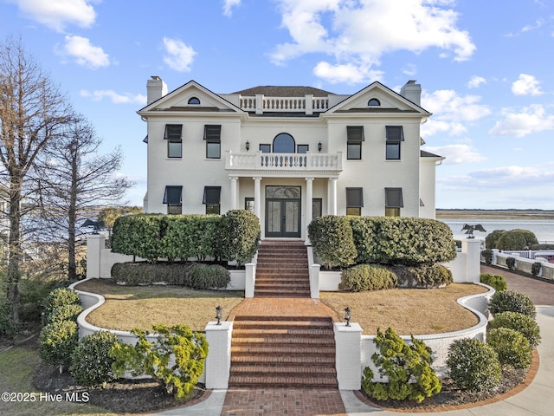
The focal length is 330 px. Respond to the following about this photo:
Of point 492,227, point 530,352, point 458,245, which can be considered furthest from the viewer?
point 492,227

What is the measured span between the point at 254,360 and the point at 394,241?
363 inches

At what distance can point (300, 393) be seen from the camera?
832 centimetres

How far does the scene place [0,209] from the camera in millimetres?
14430

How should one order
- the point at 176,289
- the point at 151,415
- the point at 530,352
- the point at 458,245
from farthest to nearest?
the point at 458,245 → the point at 176,289 → the point at 530,352 → the point at 151,415

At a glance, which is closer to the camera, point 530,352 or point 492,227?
point 530,352

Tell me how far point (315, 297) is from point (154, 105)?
1493 centimetres

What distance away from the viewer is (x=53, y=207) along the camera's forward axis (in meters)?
16.4

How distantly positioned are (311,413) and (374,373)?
217 cm

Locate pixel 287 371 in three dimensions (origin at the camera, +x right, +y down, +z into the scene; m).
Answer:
(0.29, 4.36, 8.95)

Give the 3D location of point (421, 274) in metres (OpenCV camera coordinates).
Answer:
(6.73, 3.09, 15.65)

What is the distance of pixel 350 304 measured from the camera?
12539 mm

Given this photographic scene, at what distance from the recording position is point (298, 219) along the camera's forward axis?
2097 cm

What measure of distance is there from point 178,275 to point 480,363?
40.3 feet

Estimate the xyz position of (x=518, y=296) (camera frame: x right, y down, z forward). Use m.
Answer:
(9.17, 3.36, 12.69)

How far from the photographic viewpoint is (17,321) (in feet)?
44.8

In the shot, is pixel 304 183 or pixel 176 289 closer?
pixel 176 289

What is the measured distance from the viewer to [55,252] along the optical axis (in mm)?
16688

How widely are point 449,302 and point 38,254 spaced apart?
18.0 meters

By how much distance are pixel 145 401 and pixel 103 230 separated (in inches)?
594

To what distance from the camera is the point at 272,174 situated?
19281 mm

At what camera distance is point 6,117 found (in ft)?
44.5

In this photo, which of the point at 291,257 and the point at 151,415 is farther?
the point at 291,257
